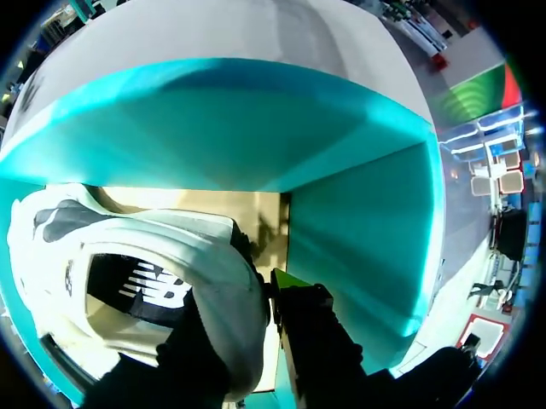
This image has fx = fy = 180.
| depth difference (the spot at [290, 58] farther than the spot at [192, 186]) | 3cm |
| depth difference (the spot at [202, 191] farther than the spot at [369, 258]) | 9cm |
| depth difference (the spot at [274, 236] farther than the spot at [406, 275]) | 12cm |
